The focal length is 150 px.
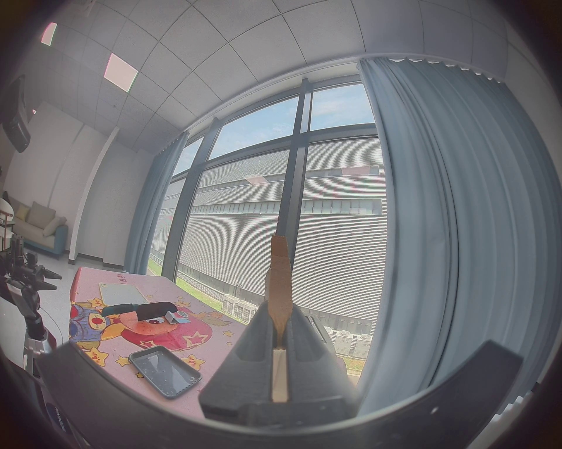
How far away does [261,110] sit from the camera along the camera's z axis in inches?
65.24

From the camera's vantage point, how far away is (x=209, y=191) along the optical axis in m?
1.61

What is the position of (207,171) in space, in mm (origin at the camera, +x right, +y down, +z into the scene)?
(-943, -675, 1786)

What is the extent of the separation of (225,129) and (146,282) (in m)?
2.18

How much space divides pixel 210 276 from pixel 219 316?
0.76 m

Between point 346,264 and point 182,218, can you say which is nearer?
point 346,264

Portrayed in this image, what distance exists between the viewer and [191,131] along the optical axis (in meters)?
2.20

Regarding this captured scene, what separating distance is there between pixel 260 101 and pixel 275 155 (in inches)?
43.53

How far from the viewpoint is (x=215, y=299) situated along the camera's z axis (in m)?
1.15

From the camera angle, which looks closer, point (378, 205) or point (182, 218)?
point (378, 205)

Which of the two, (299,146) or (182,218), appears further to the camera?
(182,218)

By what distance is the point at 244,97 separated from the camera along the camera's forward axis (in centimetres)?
159.1

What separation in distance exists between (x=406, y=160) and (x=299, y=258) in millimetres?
776

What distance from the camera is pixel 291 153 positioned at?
103.7 cm

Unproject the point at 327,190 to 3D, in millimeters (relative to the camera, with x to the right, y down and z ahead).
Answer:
(304, -222, 960)

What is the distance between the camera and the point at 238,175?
1.42m

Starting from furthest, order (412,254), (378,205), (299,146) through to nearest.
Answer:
(299,146) > (378,205) > (412,254)

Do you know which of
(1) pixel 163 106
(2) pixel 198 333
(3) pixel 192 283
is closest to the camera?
(2) pixel 198 333

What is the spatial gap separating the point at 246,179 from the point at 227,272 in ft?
2.73

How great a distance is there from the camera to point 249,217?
3.923 ft

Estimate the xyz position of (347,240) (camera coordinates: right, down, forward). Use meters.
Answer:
(0.380, 0.094, 0.822)

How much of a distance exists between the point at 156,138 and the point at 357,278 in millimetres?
3943

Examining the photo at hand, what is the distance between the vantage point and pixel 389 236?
53.9 centimetres
